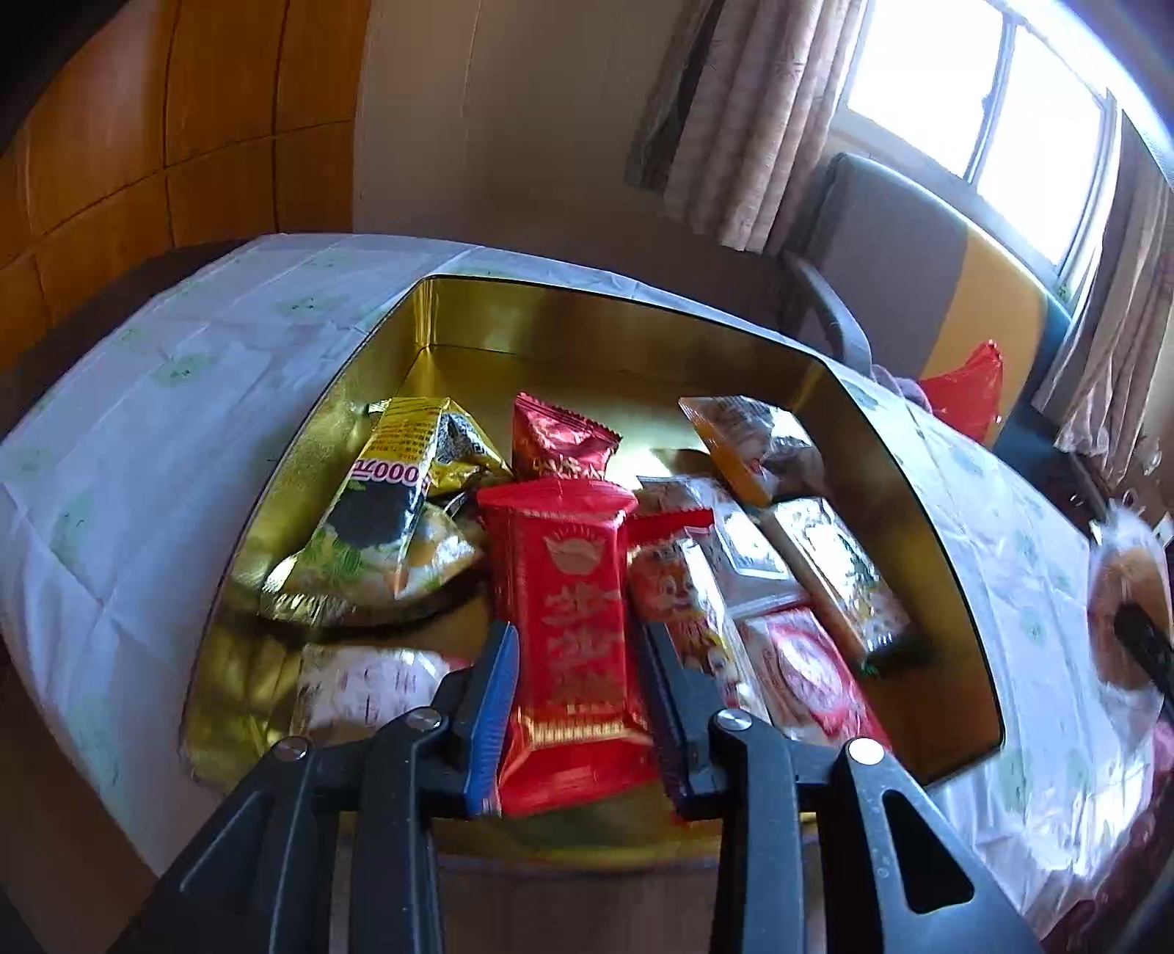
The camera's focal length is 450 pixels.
Input: Taking the top-left corner as the origin, which would have the minimum y pixel coordinate, the small red packet at (560, 442) or the dark red foil snack packet at (580, 743)?
Output: the small red packet
Input: If depth is the z coordinate along the optical axis, pointing away from the lens, is the depth of the small red packet at (560, 442) lower than that of the dark red foil snack packet at (580, 743)?
Output: no
